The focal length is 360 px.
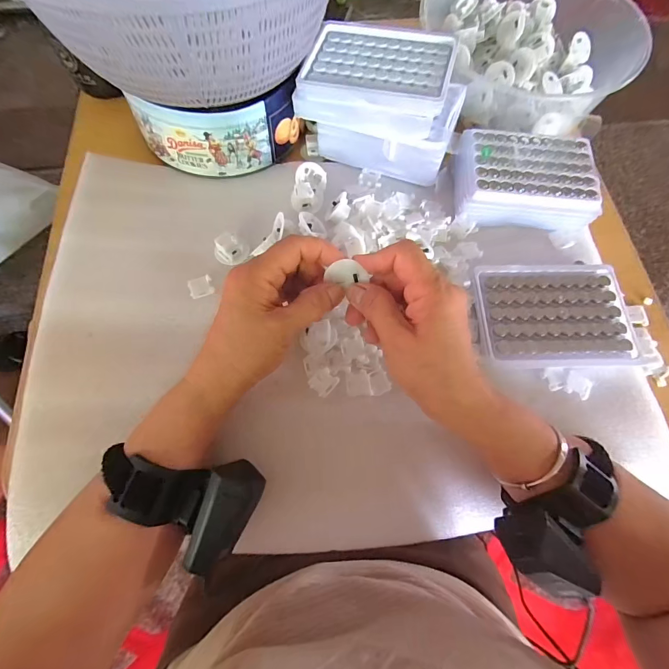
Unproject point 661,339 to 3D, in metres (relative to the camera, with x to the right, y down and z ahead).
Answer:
(0.312, 0.005, 0.347)

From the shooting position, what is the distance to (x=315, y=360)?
0.315 meters

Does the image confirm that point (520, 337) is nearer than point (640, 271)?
Yes

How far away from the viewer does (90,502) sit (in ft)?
0.758

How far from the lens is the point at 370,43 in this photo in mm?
345

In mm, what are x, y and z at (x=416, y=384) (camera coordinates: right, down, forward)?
(53, 32, 234)

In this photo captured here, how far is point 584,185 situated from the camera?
34.8 centimetres

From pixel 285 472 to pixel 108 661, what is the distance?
0.150 metres

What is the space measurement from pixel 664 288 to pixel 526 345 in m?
1.406

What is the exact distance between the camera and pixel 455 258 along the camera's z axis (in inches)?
13.68

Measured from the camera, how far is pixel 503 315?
318mm

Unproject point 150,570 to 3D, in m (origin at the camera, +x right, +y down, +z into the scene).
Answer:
(-0.121, 0.155, 0.240)

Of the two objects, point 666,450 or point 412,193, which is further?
point 412,193

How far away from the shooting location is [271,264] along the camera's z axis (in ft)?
0.785

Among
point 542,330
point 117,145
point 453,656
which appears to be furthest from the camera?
point 117,145

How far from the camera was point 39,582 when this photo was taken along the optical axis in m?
0.218

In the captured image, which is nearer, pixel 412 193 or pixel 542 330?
pixel 542 330

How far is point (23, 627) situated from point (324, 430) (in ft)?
0.700

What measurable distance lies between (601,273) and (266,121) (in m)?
0.347

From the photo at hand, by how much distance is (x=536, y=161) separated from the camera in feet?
1.177

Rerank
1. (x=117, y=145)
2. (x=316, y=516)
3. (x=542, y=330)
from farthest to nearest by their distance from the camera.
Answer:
(x=117, y=145) > (x=542, y=330) > (x=316, y=516)

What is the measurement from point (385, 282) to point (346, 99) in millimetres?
187

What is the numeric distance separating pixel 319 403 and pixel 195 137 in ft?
0.907
